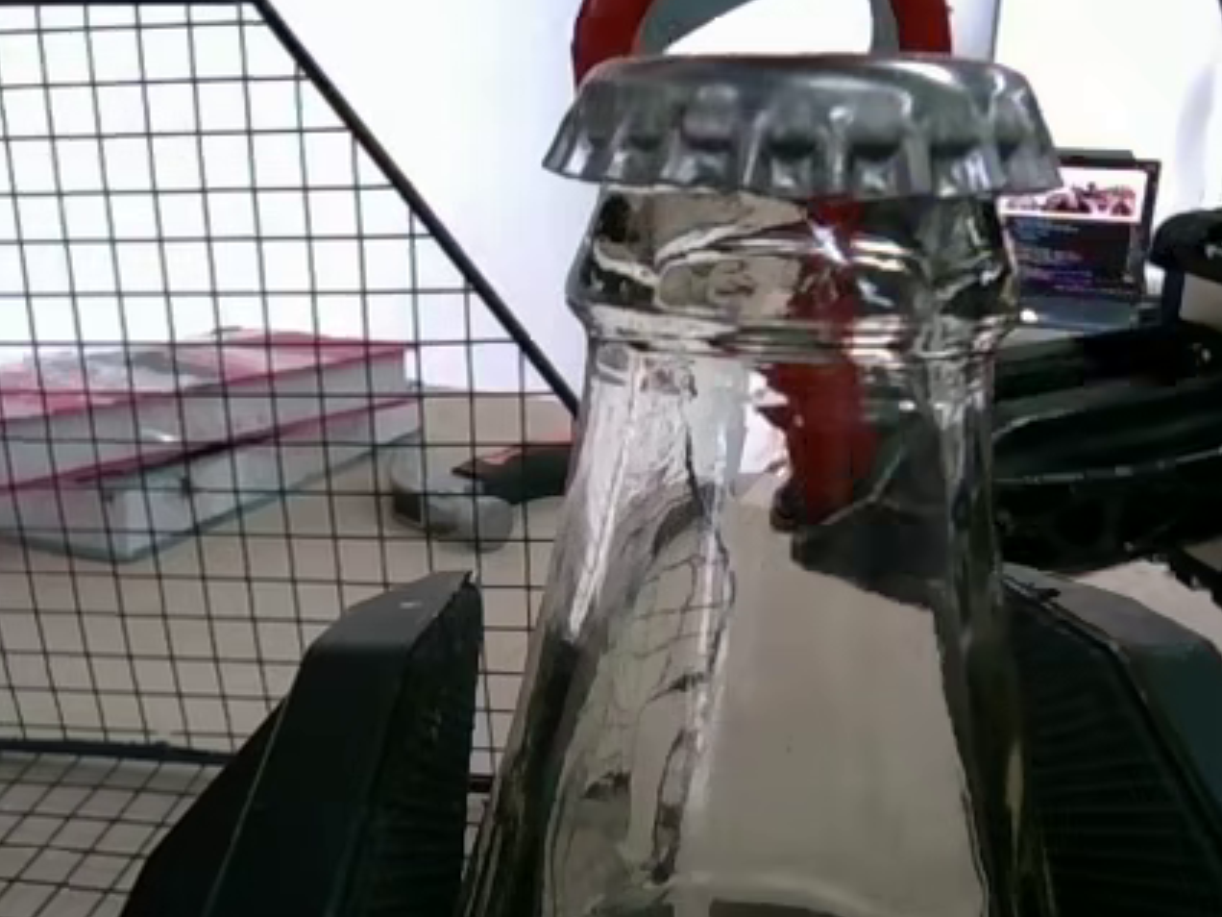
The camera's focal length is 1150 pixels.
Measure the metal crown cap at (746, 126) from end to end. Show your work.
True span ≈ 3.2 cm
Endpoints: (560, 126), (1044, 126)
Span in the image = 1044 − 560 = 484 px
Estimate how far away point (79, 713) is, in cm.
33.8
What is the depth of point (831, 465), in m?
0.07
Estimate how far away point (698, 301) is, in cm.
7.4
